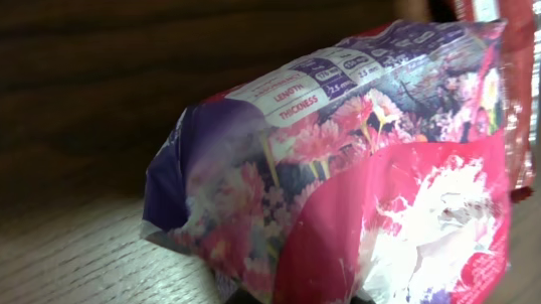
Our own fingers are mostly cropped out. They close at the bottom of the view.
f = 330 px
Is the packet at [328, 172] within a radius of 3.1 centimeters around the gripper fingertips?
No

